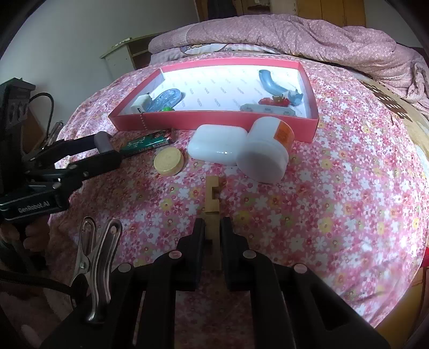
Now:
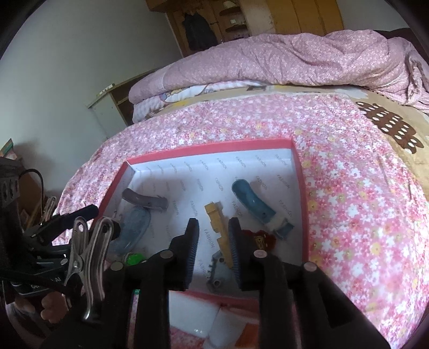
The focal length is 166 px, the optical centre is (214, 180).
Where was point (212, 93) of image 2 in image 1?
[230, 51]
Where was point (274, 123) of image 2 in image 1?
hidden
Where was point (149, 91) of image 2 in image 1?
[171, 42]
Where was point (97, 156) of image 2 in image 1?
[117, 84]
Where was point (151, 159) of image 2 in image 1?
[185, 67]
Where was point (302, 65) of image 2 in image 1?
[314, 43]
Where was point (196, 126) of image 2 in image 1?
hidden
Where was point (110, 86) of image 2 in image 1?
[128, 39]
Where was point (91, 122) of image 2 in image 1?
[102, 71]
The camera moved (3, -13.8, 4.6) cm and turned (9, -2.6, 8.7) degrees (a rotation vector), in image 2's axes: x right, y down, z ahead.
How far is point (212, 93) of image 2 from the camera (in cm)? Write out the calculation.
Same point in image 1: (230, 51)
Lens distortion: too large to triangulate
Depth by eye ≈ 65.0 cm
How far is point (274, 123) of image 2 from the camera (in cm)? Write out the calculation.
Same point in image 1: hidden, so can't triangulate
Depth by eye ≈ 27.2 cm
